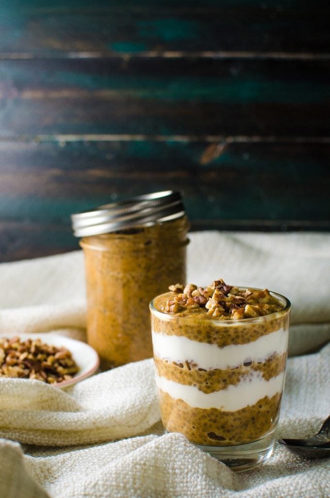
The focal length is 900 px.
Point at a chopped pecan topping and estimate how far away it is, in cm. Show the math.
Location: (222, 300)
Edge pixels: (169, 299), (281, 306)
Size in the image = sqrt((281 - 169)^2 + (306 - 299)^2) = 112 px
True size ≈ 6.6 cm
Distance = focal length * true size / size in the image = 900 * 6.6 / 112 = 53.0 cm
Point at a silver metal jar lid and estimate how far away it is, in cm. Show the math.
Location: (128, 214)
Edge pixels: (73, 226), (181, 202)
Size in the image = sqrt((181 - 73)^2 + (226 - 202)^2) = 111 px
True size ≈ 8.1 cm
Distance = focal length * true size / size in the image = 900 * 8.1 / 111 = 65.7 cm
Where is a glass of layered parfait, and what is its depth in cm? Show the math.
Location: (222, 367)
Edge pixels: (209, 284), (237, 470)
Size in the image = sqrt((237 - 209)^2 + (470 - 284)^2) = 188 px
True size ≈ 10.7 cm
Distance = focal length * true size / size in the image = 900 * 10.7 / 188 = 51.2 cm
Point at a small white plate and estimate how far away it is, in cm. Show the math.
Location: (75, 350)
Edge pixels: (10, 334), (95, 370)
Size in the image = sqrt((95 - 10)^2 + (370 - 334)^2) = 92 px
True size ≈ 7.1 cm
Distance = focal length * true size / size in the image = 900 * 7.1 / 92 = 69.5 cm
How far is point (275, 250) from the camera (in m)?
0.877
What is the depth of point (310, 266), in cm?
79.2
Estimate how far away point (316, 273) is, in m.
0.774
